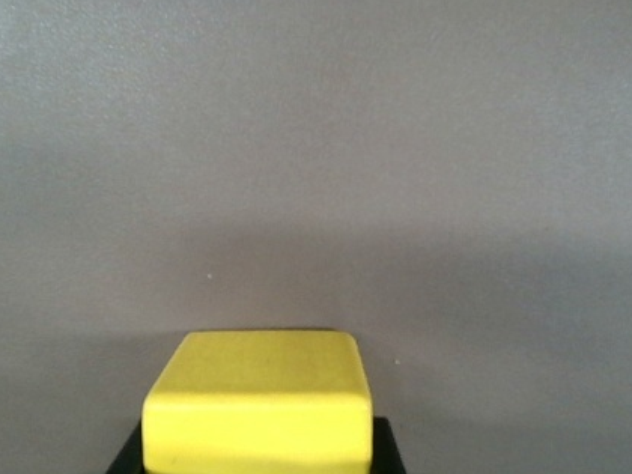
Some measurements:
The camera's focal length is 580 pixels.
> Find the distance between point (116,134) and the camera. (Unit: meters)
0.162
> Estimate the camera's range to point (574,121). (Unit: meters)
0.169
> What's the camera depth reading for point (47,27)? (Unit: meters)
0.156
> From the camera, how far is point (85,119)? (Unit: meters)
0.160
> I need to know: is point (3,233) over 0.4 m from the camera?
no
